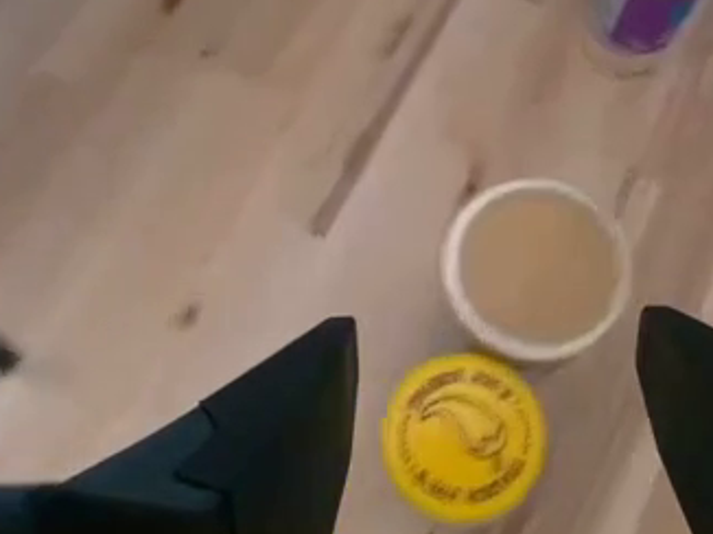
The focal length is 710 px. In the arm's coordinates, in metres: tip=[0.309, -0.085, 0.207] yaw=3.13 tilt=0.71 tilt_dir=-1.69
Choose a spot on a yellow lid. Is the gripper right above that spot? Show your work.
Yellow lid: at (464, 443)
Spot straight below the gripper: (430, 412)
Error right in the picture ≈ 0.009 m
Error up in the picture ≈ -0.009 m
Picture right, in the arm's axes = (cos(yaw), sin(yaw)) = (cos(3.13), sin(3.13)) = (-1.000, 0.012)
Picture up, in the arm's axes = (-sin(yaw), cos(yaw)) = (-0.012, -1.000)
Move = error right · picture right + error up · picture up = 0.009 · (-1.000, 0.012) + (-0.009) · (-0.012, -1.000) = (-0.009, 0.009) m
New position = tip + move = (0.309, -0.085) + (-0.009, 0.009) = (0.300, -0.076) m
Distance to move = √((-0.009)² + 0.009²) = 0.013 m
Lined up (within 0.02 m)? 0.013 < 0.02, so yes
